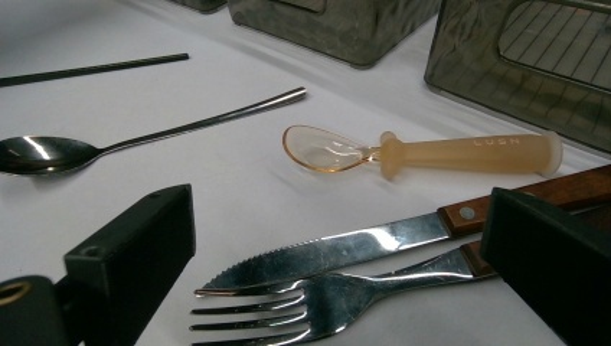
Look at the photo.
camera to the wood-handled knife at column 339, row 254 distance pls
Give it in cm. Tell me briefly. -> 13.2 cm, roughly.
Say how far the wood-handled knife at column 339, row 254 is from the fork at column 317, row 304. Give it in cm. Tell me briefly. -> Best guess: 2.2 cm.
Given pixel column 427, row 212 and the fork at column 317, row 304, return the one closer to the camera. Reply in plain English. -> The fork at column 317, row 304, by the look of it.
What's the range from the camera to pixel column 427, row 232? Give it in cm. Tell me briefly. -> 13.2 cm, roughly.
What depth would a depth sensor at the camera report for pixel column 438, row 257? Give it in cm. Answer in a sentence. -> I'd estimate 12.4 cm.
Find which of pixel column 193, row 173 and pixel column 339, row 224 lies farther from the camera. Answer in a sentence. -> I think pixel column 193, row 173.
Next: pixel column 261, row 299 or pixel column 532, row 33, which is closer to the camera? Answer in a sentence. -> Pixel column 261, row 299 is nearer.
